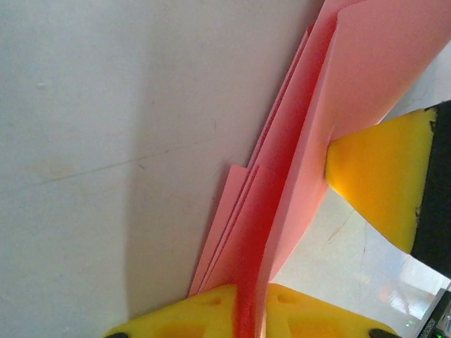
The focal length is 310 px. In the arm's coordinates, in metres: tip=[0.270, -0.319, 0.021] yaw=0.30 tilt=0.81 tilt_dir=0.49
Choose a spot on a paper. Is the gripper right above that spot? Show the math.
Paper: at (370, 45)
Spot straight below the gripper: (246, 298)
Offset right in the image ≈ 0.062 m
Offset up in the image ≈ 0.074 m
Image right, in the arm's axes = (cos(yaw), sin(yaw)) = (cos(0.30), sin(0.30)) = (0.955, 0.296)
Image up, in the arm's axes = (-sin(yaw), cos(yaw)) = (-0.296, 0.955)
Move = offset right * image right + offset up * image up = 0.062 * (0.955, 0.296) + 0.074 * (-0.296, 0.955) = (0.037, 0.089) m
Target = tip + move = (0.270, -0.319) + (0.037, 0.089) = (0.307, -0.230) m
Distance to move = sqrt(0.037^2 + 0.089^2) = 0.096 m
Lined up (within 0.02 m)? 0.096 >= 0.02, so no
